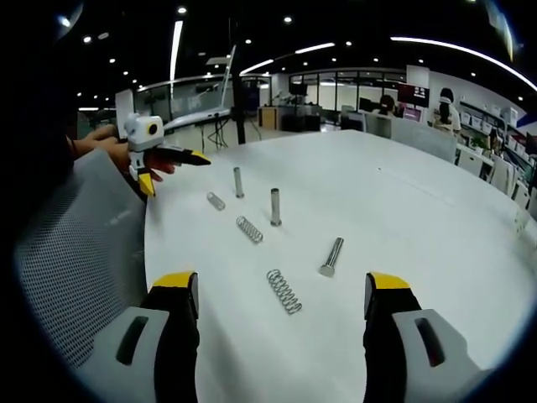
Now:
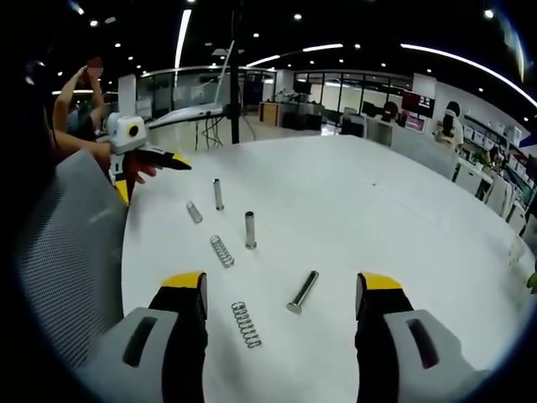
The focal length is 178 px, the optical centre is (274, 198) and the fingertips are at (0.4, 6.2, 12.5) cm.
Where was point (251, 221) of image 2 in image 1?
[276, 197]
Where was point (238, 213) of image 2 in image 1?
[259, 199]
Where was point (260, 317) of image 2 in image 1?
[296, 282]
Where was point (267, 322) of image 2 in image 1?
[303, 287]
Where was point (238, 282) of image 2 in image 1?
[269, 255]
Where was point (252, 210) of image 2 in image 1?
[276, 187]
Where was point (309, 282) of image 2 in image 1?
[336, 247]
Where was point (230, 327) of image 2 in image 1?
[264, 298]
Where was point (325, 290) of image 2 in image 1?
[350, 257]
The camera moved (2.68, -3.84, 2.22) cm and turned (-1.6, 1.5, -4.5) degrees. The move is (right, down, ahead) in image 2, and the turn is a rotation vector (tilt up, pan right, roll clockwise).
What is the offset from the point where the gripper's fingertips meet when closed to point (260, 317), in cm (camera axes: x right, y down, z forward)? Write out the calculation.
In image 1: (296, 282)
Lens distortion: too large to triangulate
Depth ≈ 16.0 cm
Right of the camera ≈ -1.5 cm
Down from the camera ≈ 12.8 cm
From the fingertips = (right, down, depth) − fingertips = (-1.5, 12.8, 16.0) − (0.4, 6.2, 12.5) = (-1.9, 6.6, 3.5) cm
If I closed now, would that point be between the fingertips? no
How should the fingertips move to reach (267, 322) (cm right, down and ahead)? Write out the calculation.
In image 1: (303, 287)
Lens distortion: too large to triangulate
Depth ≈ 15.5 cm
Right of the camera ≈ -0.8 cm
Down from the camera ≈ 13.2 cm
From the fingertips = (right, down, depth) − fingertips = (-0.8, 13.2, 15.5) − (0.4, 6.2, 12.5) = (-1.2, 7.0, 3.0) cm
If I closed now, would that point be between the fingertips? no
